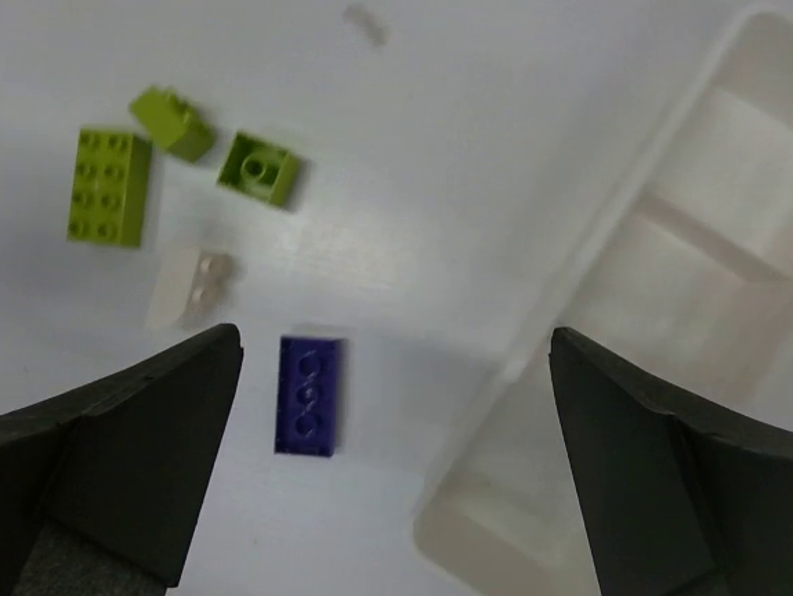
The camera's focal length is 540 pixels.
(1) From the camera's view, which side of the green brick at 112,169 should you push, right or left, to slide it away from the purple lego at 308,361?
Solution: right
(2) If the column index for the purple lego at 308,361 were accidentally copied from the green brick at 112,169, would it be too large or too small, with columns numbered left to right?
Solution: too small
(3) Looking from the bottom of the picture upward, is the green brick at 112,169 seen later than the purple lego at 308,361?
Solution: yes
